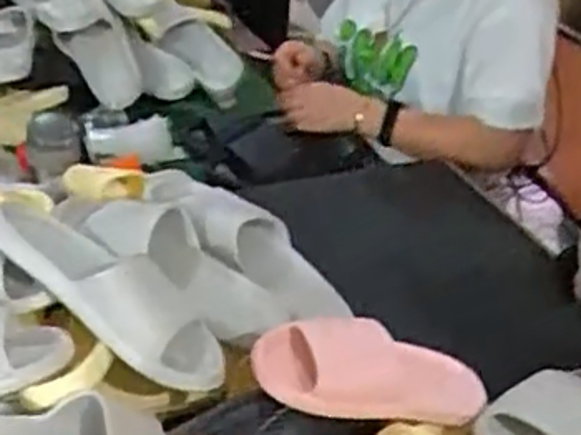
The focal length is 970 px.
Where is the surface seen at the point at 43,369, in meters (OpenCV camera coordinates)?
(-0.213, 0.131, 0.813)

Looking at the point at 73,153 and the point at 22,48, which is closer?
the point at 73,153

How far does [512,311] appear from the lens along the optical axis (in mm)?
1182

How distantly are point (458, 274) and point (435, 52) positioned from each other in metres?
0.48

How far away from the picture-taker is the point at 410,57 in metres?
1.53

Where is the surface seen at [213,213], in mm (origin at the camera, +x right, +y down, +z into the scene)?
(-84, -5, 1054)

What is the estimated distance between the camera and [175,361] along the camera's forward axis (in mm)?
830

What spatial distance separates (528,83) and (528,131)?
7.5 cm

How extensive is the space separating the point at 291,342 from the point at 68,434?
0.22 meters

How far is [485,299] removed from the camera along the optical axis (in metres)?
1.19

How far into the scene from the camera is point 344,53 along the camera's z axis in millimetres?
1700

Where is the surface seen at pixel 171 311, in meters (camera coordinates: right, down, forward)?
(-0.108, 0.085, 0.871)

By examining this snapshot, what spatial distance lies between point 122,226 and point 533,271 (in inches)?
19.40

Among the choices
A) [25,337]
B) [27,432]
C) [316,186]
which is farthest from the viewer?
[316,186]

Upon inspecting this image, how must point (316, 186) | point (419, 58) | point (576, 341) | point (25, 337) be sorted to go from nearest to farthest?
point (25, 337), point (576, 341), point (316, 186), point (419, 58)

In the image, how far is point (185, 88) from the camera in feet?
5.67

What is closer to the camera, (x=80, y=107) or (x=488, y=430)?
(x=488, y=430)

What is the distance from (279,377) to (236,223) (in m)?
0.26

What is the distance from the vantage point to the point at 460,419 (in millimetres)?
914

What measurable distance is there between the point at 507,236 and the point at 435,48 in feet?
1.52

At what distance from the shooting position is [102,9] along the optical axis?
1653 mm

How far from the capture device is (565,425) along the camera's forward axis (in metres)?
0.90

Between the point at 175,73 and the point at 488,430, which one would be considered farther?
the point at 175,73
